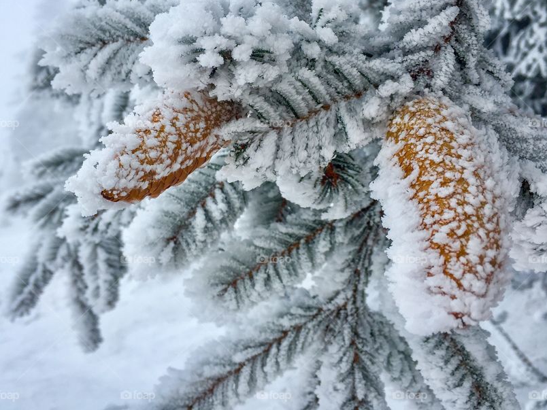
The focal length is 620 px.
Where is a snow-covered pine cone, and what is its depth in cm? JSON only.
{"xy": [439, 216], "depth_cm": 30.5}
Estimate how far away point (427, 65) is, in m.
0.37
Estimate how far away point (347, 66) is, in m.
0.35
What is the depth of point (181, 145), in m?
0.32
